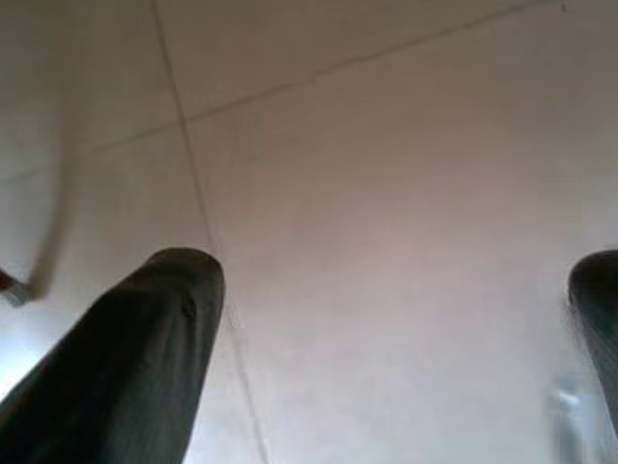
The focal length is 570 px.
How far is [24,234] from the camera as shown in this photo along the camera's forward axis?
1.996 feet

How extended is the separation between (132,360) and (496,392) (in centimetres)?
47.9

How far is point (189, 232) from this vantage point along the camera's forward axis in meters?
0.567

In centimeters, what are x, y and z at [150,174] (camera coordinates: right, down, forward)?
(-15.6, -5.7, 58.1)

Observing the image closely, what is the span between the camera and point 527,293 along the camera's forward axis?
487mm

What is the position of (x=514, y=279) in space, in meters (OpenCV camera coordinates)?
(0.185, 0.043, 0.491)

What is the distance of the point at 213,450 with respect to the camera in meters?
0.554

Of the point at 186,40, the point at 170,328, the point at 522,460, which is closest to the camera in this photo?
the point at 170,328

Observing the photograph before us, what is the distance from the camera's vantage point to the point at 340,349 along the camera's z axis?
0.527m

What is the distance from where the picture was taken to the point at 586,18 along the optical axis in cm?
48.9

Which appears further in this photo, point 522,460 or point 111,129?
point 111,129

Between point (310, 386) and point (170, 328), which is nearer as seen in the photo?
point (170, 328)

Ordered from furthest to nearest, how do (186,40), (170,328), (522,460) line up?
(186,40) > (522,460) > (170,328)

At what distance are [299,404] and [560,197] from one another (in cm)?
30.7

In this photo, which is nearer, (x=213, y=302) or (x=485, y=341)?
(x=213, y=302)

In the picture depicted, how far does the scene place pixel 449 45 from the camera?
0.516 metres

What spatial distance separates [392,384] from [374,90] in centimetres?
27.4

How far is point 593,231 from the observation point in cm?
47.6

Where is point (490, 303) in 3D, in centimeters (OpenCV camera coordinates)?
(16.4, 6.5, 49.5)

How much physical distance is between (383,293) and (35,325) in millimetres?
357

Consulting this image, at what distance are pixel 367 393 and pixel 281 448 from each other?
0.099 metres

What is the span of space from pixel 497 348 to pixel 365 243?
152mm

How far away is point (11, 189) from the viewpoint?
2.035 ft
